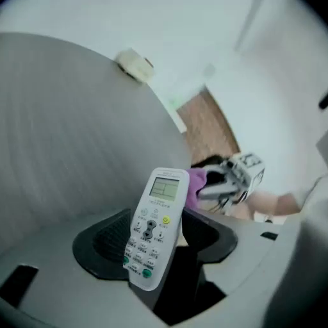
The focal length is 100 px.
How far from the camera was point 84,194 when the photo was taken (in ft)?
0.270

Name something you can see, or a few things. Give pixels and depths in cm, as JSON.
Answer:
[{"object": "remote control", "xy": [155, 227], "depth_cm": 8.6}]

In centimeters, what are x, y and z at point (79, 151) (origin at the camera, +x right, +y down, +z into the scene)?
(-10.6, -1.5, 9.4)

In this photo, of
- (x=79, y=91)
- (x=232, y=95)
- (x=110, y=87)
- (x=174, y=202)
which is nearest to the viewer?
(x=174, y=202)

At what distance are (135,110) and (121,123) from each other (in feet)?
0.400

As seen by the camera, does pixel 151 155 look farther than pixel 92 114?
Yes

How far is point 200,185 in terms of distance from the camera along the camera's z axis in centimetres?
18.7

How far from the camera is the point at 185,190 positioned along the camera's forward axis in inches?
3.89

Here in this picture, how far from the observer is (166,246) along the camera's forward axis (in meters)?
0.074

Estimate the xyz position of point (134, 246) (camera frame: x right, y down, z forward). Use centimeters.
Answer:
(-3.0, 9.0, 8.2)

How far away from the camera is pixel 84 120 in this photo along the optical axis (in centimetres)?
11.4

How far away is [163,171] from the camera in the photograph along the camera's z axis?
109 millimetres

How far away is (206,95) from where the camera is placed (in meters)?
1.438

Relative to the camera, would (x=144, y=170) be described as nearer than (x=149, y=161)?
Yes

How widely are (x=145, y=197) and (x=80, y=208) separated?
71 millimetres

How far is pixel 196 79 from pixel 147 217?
6.097 feet

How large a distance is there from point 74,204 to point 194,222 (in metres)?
0.115

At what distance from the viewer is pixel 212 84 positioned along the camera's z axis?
126.6 cm
